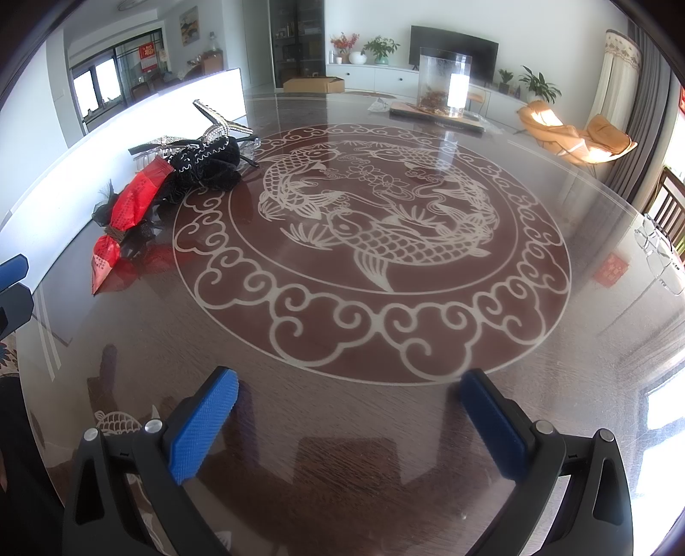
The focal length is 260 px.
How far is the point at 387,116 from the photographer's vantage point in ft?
1.143

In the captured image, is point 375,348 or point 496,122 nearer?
point 375,348

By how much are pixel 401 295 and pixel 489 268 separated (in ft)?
0.221

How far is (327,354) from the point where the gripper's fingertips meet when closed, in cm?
1.4

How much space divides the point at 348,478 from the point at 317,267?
11.4 cm

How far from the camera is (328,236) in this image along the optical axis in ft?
0.561

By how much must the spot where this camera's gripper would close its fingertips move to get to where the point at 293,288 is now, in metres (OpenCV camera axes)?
(-0.031, -0.039, 0.017)

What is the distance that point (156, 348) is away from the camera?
0.121m

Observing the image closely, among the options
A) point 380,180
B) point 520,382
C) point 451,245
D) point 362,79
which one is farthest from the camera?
point 362,79

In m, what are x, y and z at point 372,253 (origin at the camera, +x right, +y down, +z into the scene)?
(0.016, -0.025, 0.162)

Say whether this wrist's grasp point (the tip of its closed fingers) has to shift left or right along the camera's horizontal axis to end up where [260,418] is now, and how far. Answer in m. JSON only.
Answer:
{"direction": "left", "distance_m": 0.040}

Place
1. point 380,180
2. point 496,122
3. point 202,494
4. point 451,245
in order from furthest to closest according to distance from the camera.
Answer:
point 496,122 → point 380,180 → point 451,245 → point 202,494

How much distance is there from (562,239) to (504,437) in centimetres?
21.0

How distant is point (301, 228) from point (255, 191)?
2.84 inches

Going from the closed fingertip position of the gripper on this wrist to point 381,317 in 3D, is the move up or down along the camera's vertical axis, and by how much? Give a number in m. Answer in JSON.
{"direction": "up", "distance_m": 0.024}

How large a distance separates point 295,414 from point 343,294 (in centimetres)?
6.8

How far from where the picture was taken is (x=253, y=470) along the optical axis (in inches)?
3.52

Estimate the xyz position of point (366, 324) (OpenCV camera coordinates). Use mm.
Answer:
(10, 16, 133)

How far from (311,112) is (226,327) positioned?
39.5cm

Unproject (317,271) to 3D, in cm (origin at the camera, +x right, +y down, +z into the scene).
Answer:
(-1.8, -1.3, 15.3)

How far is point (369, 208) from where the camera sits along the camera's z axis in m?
0.190

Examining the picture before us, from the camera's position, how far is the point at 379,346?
125 millimetres

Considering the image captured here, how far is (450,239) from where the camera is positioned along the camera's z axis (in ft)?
0.561

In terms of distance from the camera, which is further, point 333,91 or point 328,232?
point 333,91

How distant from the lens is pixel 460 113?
331 mm

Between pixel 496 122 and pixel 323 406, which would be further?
pixel 496 122

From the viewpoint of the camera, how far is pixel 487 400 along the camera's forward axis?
8.2 centimetres
